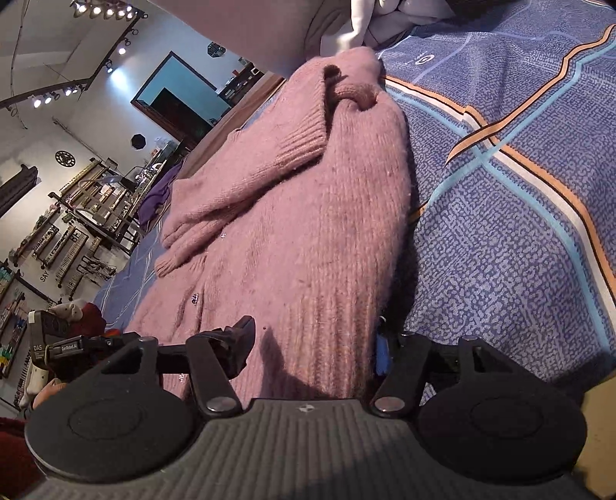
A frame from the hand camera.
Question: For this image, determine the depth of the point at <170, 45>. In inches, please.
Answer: 123 in.

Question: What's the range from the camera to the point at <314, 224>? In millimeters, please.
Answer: 156 mm.

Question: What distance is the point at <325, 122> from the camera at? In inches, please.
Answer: 9 in.

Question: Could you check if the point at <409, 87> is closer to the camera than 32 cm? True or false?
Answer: True.

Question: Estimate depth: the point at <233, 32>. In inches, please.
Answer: 13 in.

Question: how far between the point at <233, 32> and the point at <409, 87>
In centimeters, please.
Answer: 31 cm.

